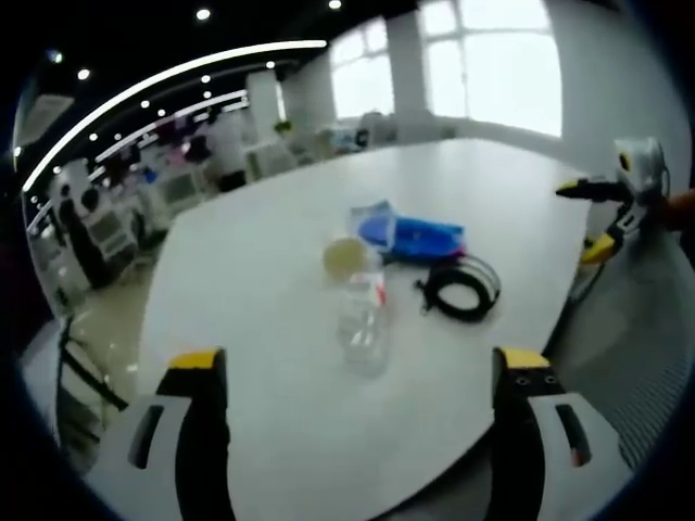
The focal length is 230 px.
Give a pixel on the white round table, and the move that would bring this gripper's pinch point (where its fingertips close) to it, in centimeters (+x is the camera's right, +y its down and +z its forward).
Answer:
(250, 272), offset (-20.4, -1.4, 29.5)

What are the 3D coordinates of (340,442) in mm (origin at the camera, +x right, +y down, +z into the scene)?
(-15, 185, 172)

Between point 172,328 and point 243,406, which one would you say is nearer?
point 243,406

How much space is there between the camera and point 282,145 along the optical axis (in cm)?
286.1

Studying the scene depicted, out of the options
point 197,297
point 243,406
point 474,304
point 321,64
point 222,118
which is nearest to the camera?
point 243,406

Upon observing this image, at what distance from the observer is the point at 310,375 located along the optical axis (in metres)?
0.242

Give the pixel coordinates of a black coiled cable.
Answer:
(463,291)

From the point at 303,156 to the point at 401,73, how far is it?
188.0 centimetres

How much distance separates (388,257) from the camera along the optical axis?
390mm

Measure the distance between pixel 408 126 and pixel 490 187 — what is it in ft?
3.703

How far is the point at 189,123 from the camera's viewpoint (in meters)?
2.079

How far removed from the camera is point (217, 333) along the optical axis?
0.974 ft

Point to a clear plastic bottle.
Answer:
(362, 315)

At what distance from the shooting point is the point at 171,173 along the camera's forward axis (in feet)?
5.465

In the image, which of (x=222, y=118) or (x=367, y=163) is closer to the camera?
(x=367, y=163)

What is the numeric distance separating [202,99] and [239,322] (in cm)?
652.4

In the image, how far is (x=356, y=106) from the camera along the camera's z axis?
3599 millimetres

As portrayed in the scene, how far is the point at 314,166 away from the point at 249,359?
1046 mm

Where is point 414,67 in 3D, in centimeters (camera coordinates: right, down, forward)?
(79.1, -252.8, 229.4)

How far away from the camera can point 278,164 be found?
9.503 feet
